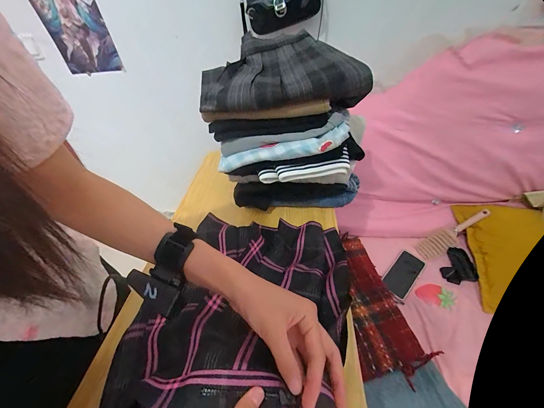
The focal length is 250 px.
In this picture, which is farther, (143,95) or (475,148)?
(143,95)

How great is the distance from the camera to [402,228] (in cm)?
84.1

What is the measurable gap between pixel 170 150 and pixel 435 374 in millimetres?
1299

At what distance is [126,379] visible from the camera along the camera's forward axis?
303mm

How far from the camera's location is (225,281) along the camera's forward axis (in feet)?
0.894

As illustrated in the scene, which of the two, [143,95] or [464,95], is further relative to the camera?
[143,95]

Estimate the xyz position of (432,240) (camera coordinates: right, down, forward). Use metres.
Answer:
(0.527, 0.119, 0.821)

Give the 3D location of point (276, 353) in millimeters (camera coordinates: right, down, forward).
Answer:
(4, 140, 234)

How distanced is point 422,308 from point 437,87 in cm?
60.5

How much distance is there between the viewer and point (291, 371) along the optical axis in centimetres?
22.9

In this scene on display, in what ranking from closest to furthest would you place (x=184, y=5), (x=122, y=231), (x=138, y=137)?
1. (x=122, y=231)
2. (x=184, y=5)
3. (x=138, y=137)

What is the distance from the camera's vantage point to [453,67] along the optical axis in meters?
0.649

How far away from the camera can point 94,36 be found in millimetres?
1024

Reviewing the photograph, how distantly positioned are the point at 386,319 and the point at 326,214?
31.2 centimetres

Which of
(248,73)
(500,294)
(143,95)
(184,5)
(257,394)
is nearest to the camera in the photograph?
(257,394)

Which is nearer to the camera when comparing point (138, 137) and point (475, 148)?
point (475, 148)

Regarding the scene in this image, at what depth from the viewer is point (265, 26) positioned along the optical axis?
0.818 meters

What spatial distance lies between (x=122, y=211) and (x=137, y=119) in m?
1.086

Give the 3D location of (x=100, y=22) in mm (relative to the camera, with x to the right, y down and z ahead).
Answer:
(-679, -720, 990)

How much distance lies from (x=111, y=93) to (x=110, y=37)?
0.229 m

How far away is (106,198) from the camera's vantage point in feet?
1.011

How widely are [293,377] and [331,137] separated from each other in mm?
362

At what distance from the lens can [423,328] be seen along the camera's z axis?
0.664 m
